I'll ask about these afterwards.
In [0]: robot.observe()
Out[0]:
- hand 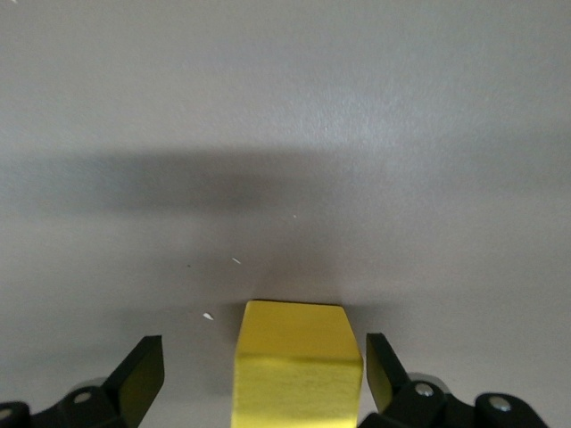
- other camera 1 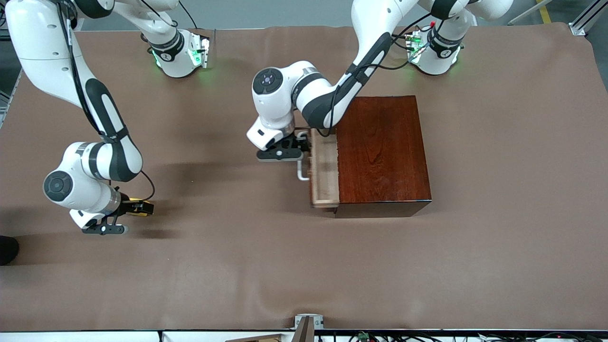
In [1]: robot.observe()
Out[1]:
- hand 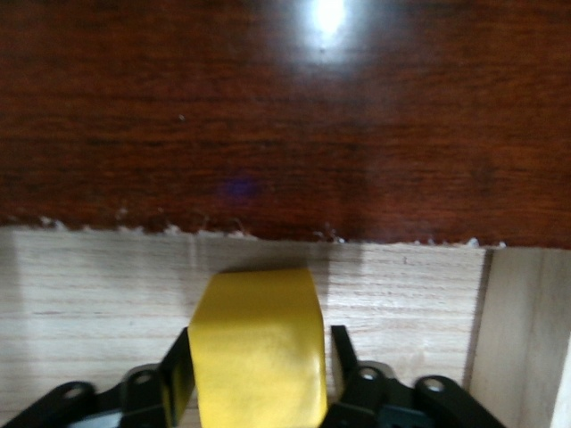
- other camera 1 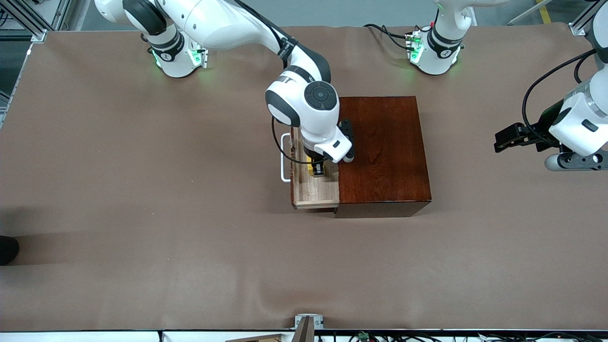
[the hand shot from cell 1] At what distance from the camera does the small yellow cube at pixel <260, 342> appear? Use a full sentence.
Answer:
The range from the camera to the small yellow cube at pixel <260, 342> is 4.8 inches.
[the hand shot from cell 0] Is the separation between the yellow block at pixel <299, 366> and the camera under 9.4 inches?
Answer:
yes
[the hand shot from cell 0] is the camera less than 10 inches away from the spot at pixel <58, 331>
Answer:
yes
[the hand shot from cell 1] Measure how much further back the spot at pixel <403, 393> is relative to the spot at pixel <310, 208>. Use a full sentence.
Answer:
The spot at pixel <403, 393> sits deeper in the scene than the spot at pixel <310, 208>, by 1.0 inches.
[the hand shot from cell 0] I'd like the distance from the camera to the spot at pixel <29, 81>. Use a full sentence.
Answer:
The depth at the spot at pixel <29, 81> is 6.1 inches.
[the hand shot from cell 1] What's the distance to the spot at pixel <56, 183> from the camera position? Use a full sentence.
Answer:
The distance from the camera to the spot at pixel <56, 183> is 3.2 inches.
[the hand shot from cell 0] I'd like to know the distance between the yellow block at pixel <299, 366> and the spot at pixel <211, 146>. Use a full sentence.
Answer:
Measured point to point, the yellow block at pixel <299, 366> and the spot at pixel <211, 146> are 4.0 inches apart.
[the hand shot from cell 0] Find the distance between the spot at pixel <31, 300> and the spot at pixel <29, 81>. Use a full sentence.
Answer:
The distance from the spot at pixel <31, 300> to the spot at pixel <29, 81> is 4.2 inches.
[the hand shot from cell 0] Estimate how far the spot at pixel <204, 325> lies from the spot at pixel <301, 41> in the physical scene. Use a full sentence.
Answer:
The direct distance between the spot at pixel <301, 41> and the spot at pixel <204, 325> works out to 5.7 inches.
